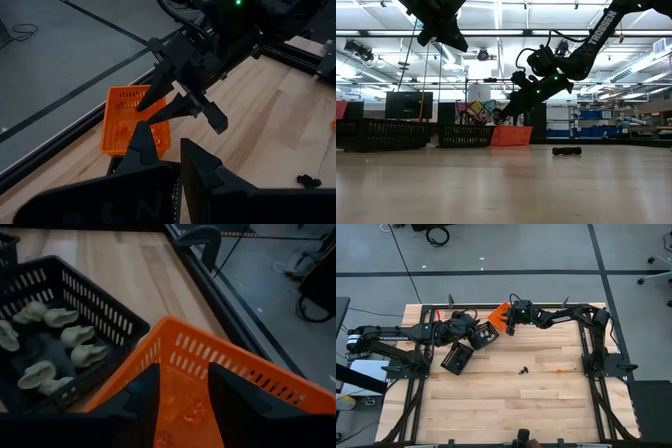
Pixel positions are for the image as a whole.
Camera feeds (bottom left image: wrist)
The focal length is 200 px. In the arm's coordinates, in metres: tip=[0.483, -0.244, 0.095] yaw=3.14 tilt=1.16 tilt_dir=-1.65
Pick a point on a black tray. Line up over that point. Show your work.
Black tray: at (101, 317)
Going straight down, the gripper lands at: (158, 433)
Gap right in the image ~ -0.069 m
Gap up in the image ~ 0.103 m
Image right, in the arm's axes = (cos(yaw), sin(yaw)) = (cos(3.14), sin(3.14)) = (-1.000, 0.002)
Image up, in the arm's axes = (-sin(yaw), cos(yaw)) = (-0.002, -1.000)
Move = gap right * image right + gap up * image up = -0.069 * (-1.000, 0.002) + 0.103 * (-0.002, -1.000) = (0.069, -0.103) m
New position = tip + move = (0.483, -0.244) + (0.069, -0.103) = (0.552, -0.347) m
Distance to move = sqrt(0.069**2 + (-0.103)**2) = 0.124 m
Lined up before moving (within 0.02 m)? 0.124 >= 0.02, so no
